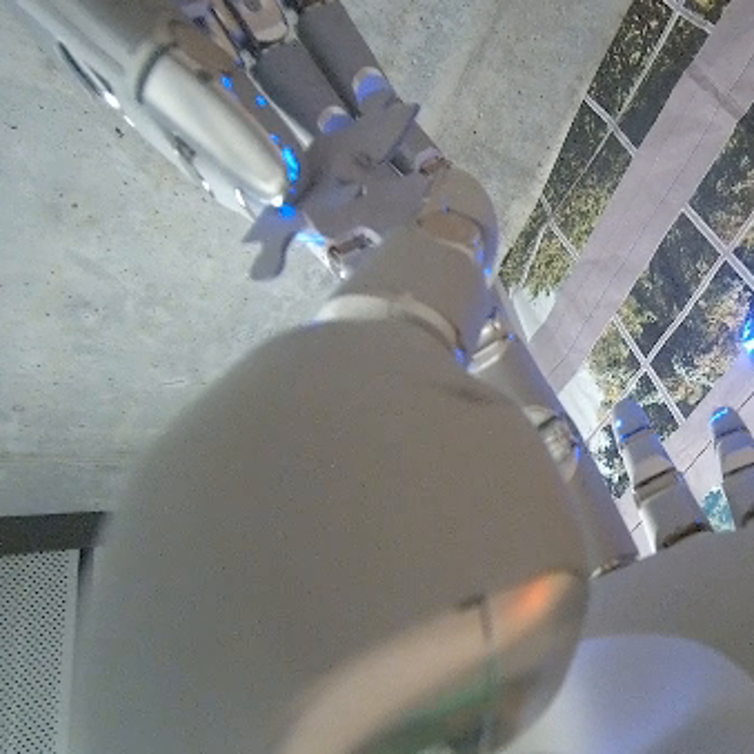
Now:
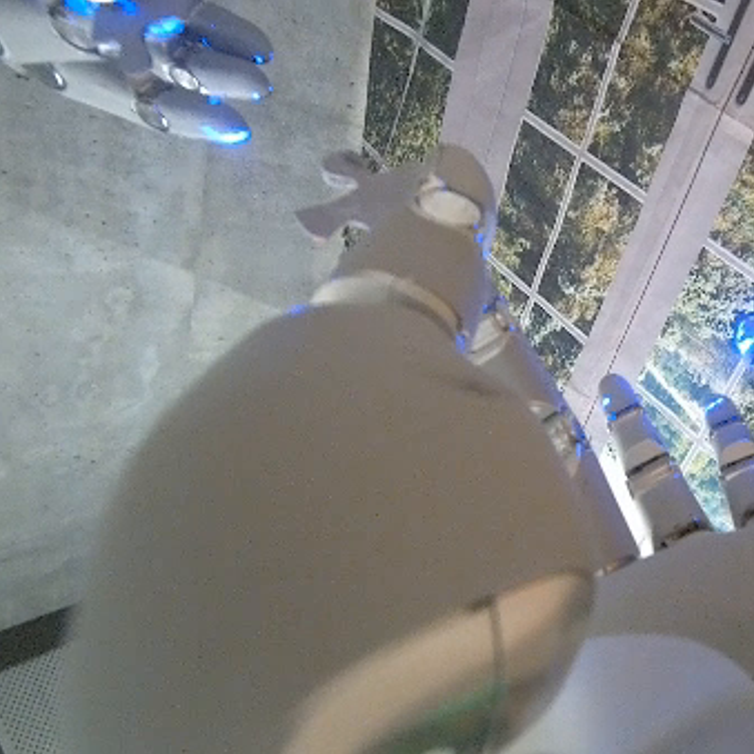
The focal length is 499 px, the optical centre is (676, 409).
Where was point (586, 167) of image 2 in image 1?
[727, 266]
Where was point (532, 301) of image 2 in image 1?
[643, 370]
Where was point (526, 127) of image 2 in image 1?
[682, 218]
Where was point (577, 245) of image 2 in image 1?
[699, 332]
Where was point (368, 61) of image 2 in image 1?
[566, 133]
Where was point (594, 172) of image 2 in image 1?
[734, 272]
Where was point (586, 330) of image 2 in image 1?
[685, 412]
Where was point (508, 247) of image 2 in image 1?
[636, 316]
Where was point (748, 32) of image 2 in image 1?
out of view
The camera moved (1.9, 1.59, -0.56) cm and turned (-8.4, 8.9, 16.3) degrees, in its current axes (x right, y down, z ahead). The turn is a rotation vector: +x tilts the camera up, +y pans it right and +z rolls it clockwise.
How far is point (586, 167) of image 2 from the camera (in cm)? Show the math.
In image 1: (727, 266)
Lens distortion: small, but non-square pixels can throw off triangulation
Estimated depth ≈ 66.2 cm
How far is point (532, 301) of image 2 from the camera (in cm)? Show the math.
In image 1: (643, 370)
Lens distortion: small, but non-square pixels can throw off triangulation
Estimated depth ≈ 74.6 cm
